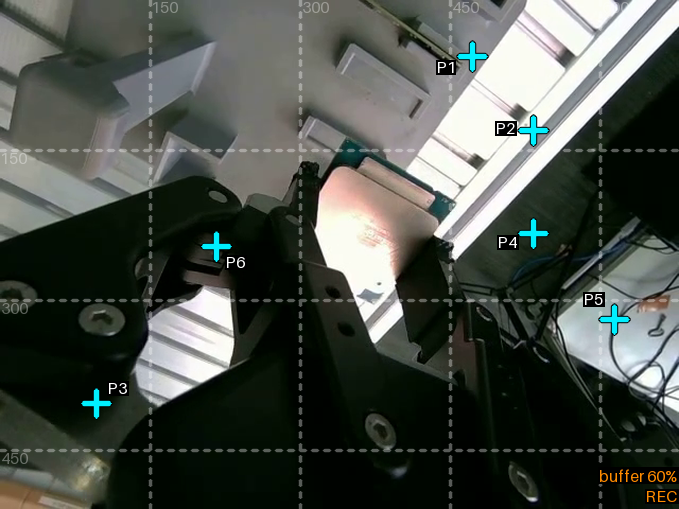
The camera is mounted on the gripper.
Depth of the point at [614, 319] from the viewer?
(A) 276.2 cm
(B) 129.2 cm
(B)
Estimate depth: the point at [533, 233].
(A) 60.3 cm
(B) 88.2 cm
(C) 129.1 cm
(C)
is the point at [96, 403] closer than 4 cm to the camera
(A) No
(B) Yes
(A)
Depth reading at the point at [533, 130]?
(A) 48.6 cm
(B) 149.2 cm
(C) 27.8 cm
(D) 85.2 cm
(C)
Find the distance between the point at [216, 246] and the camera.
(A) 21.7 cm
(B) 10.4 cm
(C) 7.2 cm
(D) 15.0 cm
(B)
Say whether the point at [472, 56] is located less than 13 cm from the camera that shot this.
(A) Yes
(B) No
(B)
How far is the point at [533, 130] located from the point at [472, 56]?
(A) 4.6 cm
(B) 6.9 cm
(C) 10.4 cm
(B)
